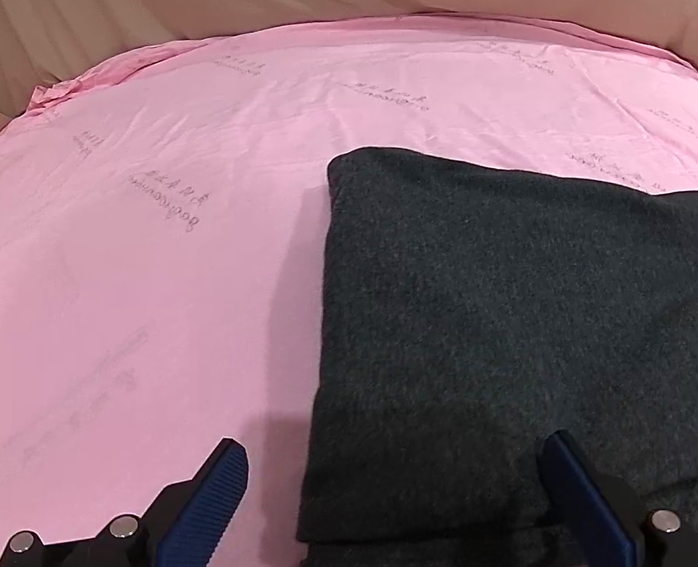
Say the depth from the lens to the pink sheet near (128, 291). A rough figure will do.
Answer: Approx. 0.23 m.
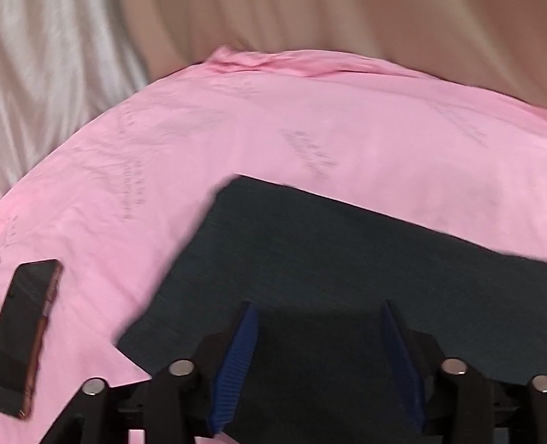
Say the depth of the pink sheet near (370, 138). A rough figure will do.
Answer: Approx. 0.36 m.
